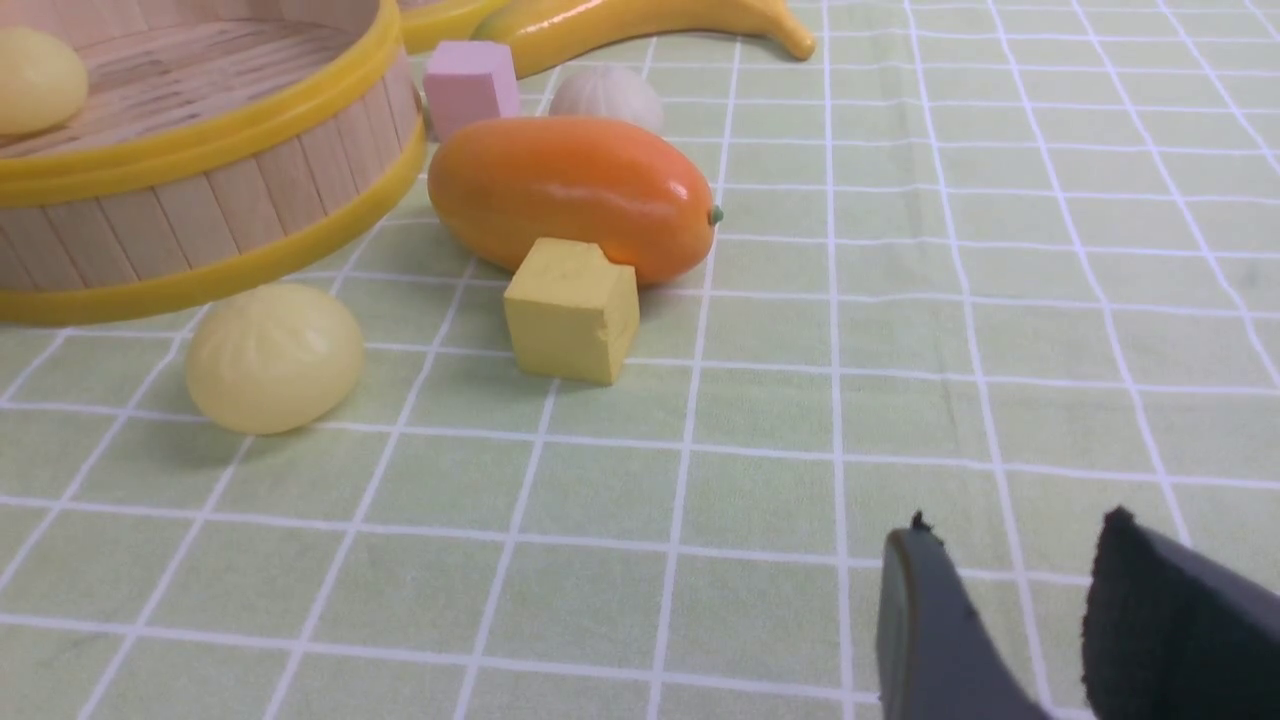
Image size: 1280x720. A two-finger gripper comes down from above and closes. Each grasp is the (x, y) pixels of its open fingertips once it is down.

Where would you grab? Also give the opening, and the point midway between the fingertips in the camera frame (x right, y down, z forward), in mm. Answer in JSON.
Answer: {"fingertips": [[170, 438], [397, 336]], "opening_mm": 78, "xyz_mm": [-125, 3, 307]}

